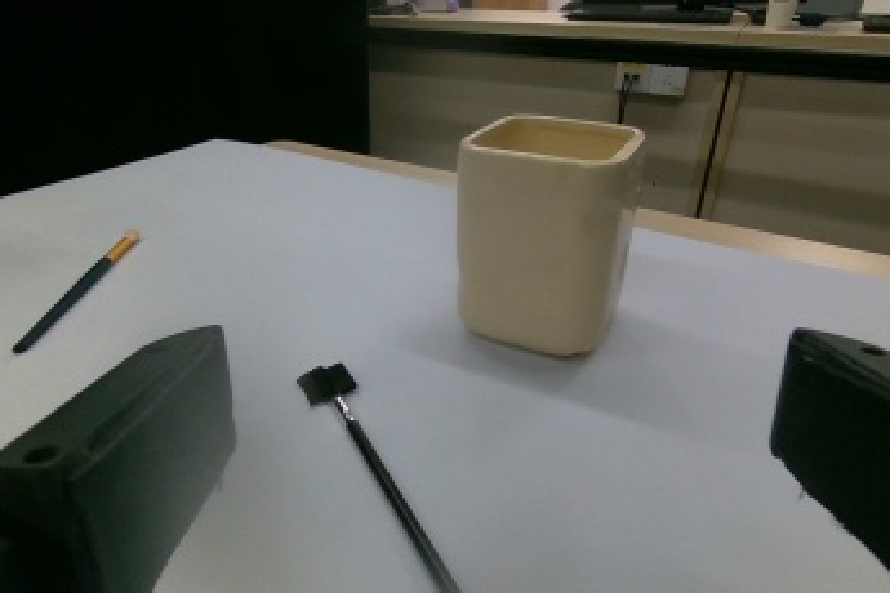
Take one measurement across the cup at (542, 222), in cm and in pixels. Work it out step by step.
Physical size ≈ 13.1 cm
Endpoints: (528, 346), (555, 118)
Size in the image = √((555 − 528)² + (346 − 118)²) = 230 px
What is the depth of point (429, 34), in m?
1.334
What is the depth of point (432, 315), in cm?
34.3
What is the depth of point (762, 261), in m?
0.409
